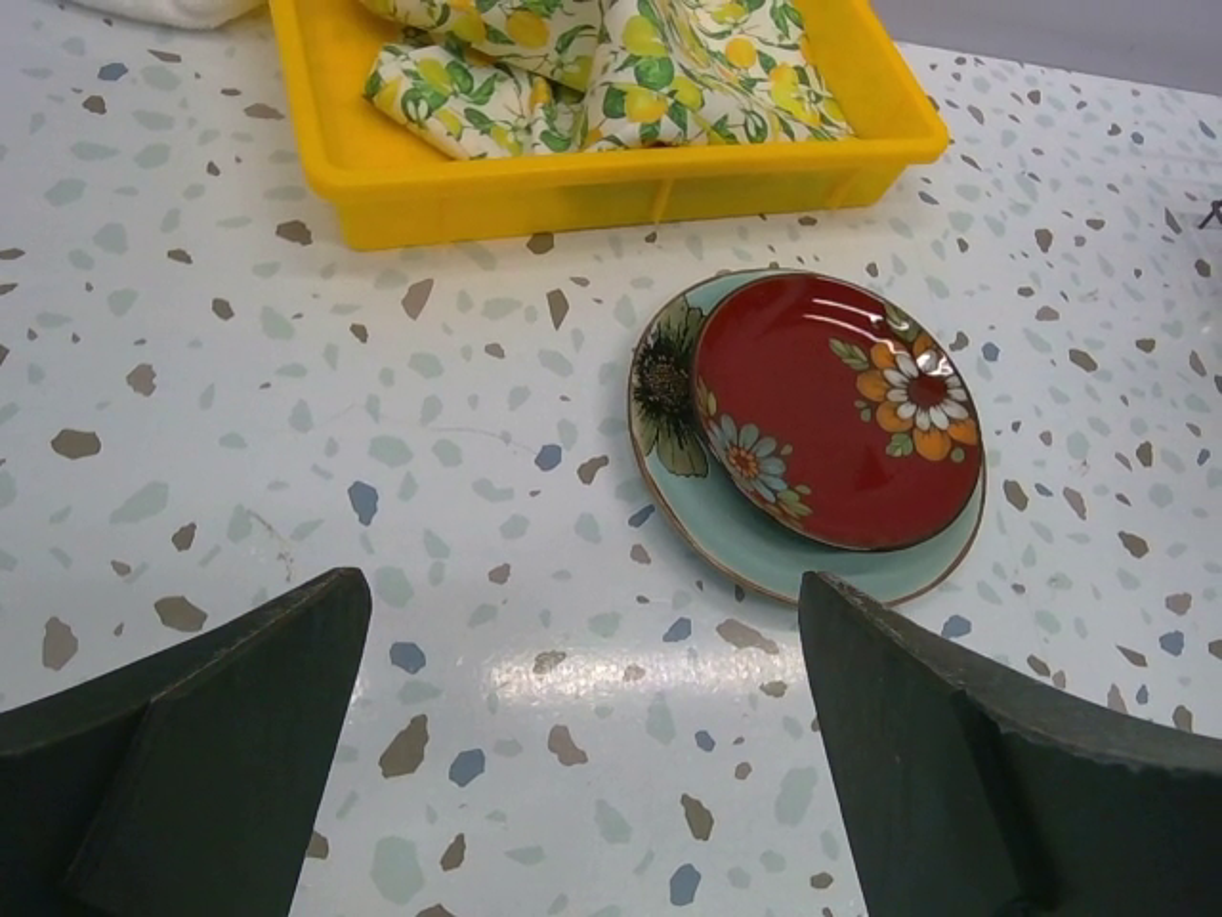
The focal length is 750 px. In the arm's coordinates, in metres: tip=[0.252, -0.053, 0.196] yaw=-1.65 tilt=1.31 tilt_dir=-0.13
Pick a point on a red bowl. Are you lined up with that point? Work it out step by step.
Red bowl: at (837, 415)
Going straight down, the gripper lands at: (510, 719)
Gap right in the image ≈ 0.154 m
Gap up in the image ≈ 0.151 m
Image right, in the arm's axes = (cos(yaw), sin(yaw)) = (cos(-1.65), sin(-1.65)) = (-0.079, -0.997)
Image up, in the arm's axes = (-sin(yaw), cos(yaw)) = (0.997, -0.079)
Move = gap right × image right + gap up × image up = 0.154 × (-0.079, -0.997) + 0.151 × (0.997, -0.079) = (0.138, -0.165) m
Goal = tip + move = (0.252, -0.053) + (0.138, -0.165) = (0.390, -0.218) m
Length of the move = √(0.138² + (-0.165)²) = 0.215 m
Lined up (within 0.02 m)? 0.215 ≥ 0.02, so no
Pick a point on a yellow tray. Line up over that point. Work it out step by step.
Yellow tray: at (396, 191)
Going straight down, the gripper lands at: (510, 719)
Gap right in the image ≈ -0.074 m
Gap up in the image ≈ 0.224 m
Image right, in the arm's axes = (cos(yaw), sin(yaw)) = (cos(-1.65), sin(-1.65)) = (-0.079, -0.997)
Image up, in the arm's axes = (-sin(yaw), cos(yaw)) = (0.997, -0.079)
Move = gap right × image right + gap up × image up = -0.074 × (-0.079, -0.997) + 0.224 × (0.997, -0.079) = (0.229, 0.056) m
Goal = tip + move = (0.252, -0.053) + (0.229, 0.056) = (0.481, 0.003) m
Length of the move = √(0.229² + 0.056²) = 0.236 m
Lined up already (within 0.02 m)? 0.236 ≥ 0.02, so no
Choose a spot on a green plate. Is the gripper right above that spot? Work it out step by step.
Green plate: at (757, 553)
Going straight down, the gripper lands at: (510, 719)
Gap right in the image ≈ 0.107 m
Gap up in the image ≈ 0.075 m
Image right, in the arm's axes = (cos(yaw), sin(yaw)) = (cos(-1.65), sin(-1.65)) = (-0.079, -0.997)
Image up, in the arm's axes = (-sin(yaw), cos(yaw)) = (0.997, -0.079)
Move = gap right × image right + gap up × image up = 0.107 × (-0.079, -0.997) + 0.075 × (0.997, -0.079) = (0.066, -0.113) m
Goal = tip + move = (0.252, -0.053) + (0.066, -0.113) = (0.318, -0.166) m
Length of the move = √(0.066² + (-0.113)²) = 0.131 m
Lined up (within 0.02 m)? 0.131 ≥ 0.02, so no
